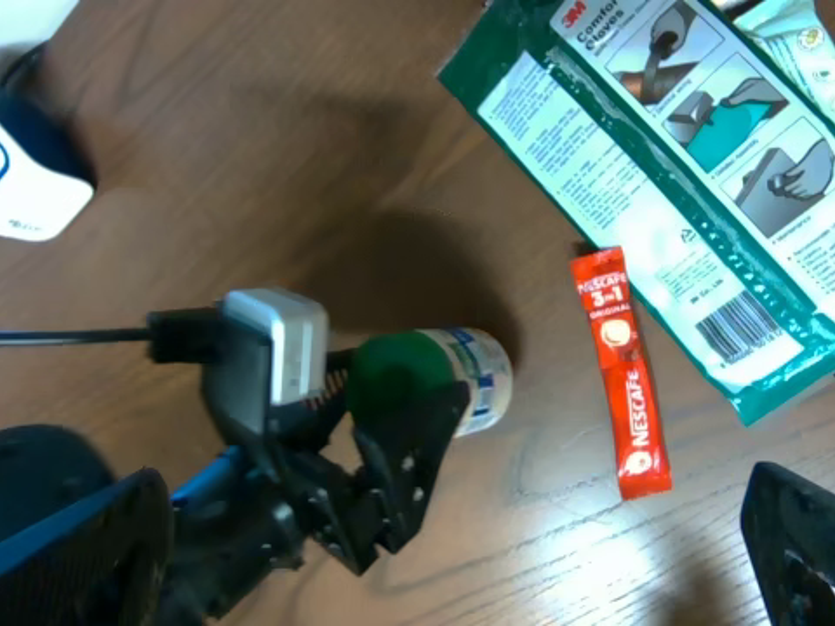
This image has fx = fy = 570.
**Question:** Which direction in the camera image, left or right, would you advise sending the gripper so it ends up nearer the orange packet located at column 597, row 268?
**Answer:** right

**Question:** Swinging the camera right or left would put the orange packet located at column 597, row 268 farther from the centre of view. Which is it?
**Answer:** left

